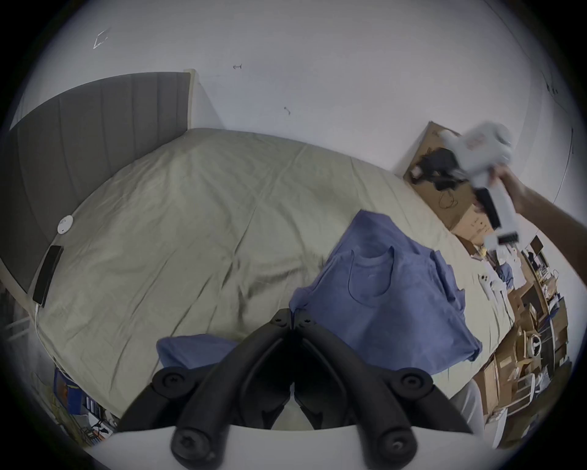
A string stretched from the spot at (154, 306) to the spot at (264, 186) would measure 38.0 cm.
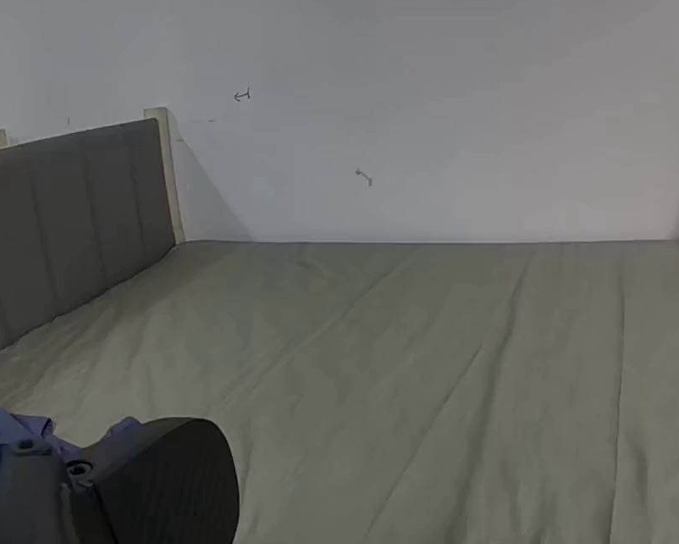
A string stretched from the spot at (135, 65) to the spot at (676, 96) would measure 151.1 cm.
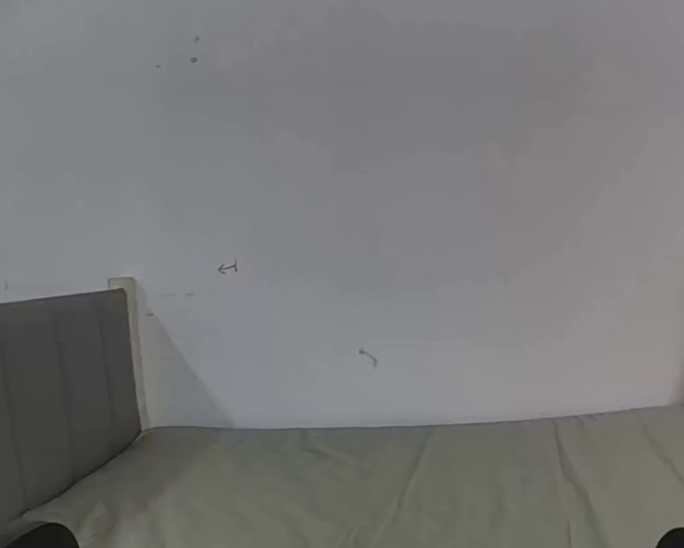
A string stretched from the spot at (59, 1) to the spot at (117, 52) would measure 33.6 cm.
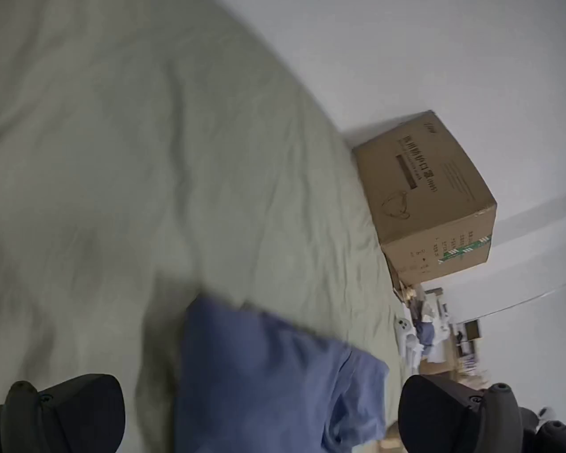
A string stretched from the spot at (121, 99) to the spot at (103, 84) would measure 2.4 cm.
